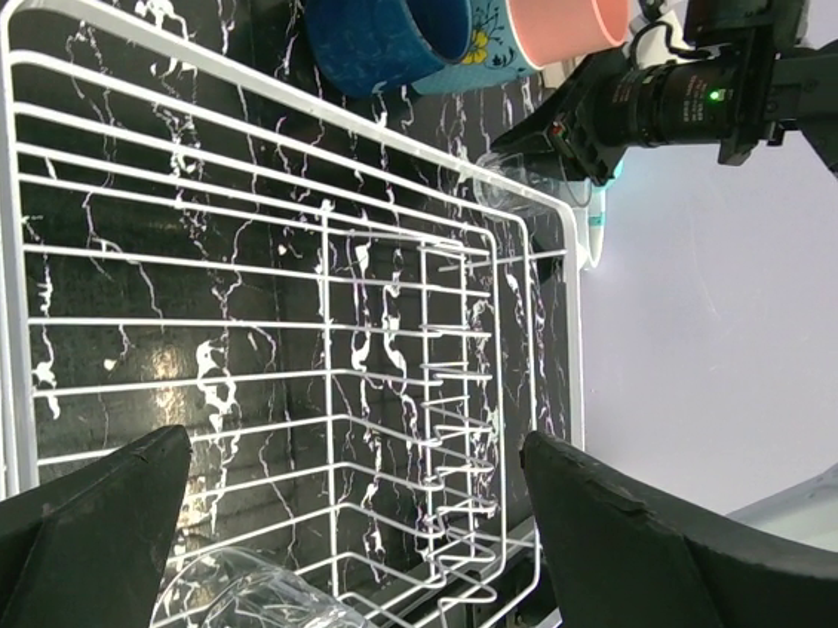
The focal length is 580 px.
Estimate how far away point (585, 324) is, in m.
0.84
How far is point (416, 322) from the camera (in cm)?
48.6
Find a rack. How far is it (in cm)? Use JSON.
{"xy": [322, 285], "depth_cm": 40.2}
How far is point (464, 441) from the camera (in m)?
0.53
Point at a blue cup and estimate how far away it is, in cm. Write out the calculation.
Position in the image: (374, 45)
Edges: (312, 48), (467, 48)
Span in pixels = 467 - 312 = 155 px
Actual span ≈ 10.7 cm
Depth = focal length · actual span / span in pixels = 580 · 10.7 / 155 = 40.0 cm
